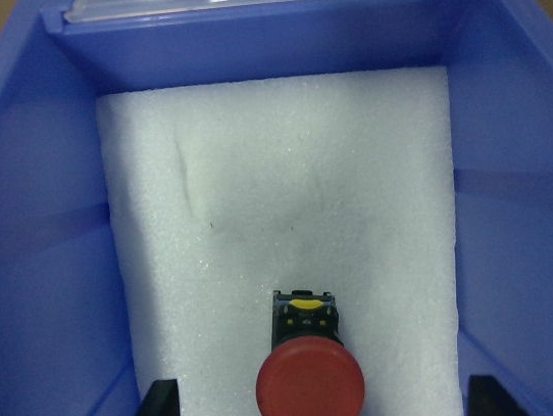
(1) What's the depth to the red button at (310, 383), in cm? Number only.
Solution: 16.5
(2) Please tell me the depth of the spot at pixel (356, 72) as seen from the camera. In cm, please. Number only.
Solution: 22.9
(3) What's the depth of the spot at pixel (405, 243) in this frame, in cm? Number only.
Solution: 23.6
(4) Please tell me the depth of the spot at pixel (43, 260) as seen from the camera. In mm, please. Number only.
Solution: 176
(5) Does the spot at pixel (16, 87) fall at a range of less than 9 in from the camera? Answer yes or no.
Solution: Yes
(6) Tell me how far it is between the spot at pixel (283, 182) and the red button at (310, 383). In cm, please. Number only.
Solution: 10.1
